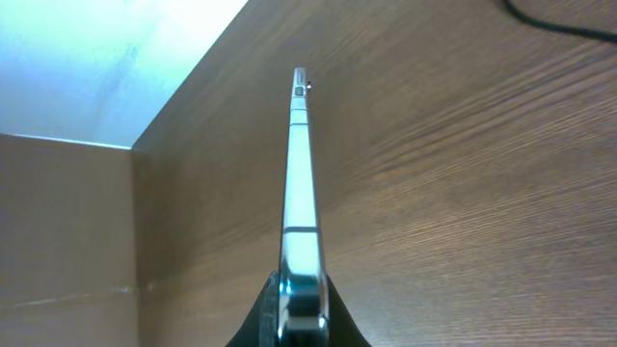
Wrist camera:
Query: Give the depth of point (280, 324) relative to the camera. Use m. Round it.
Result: roughly 0.06m
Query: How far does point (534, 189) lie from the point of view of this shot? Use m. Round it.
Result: roughly 0.25m
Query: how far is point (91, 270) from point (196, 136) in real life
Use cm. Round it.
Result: roughly 46cm
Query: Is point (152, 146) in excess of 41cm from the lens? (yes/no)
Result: yes
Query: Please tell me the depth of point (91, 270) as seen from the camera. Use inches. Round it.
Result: roughly 31in
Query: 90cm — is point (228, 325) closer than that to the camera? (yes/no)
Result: yes
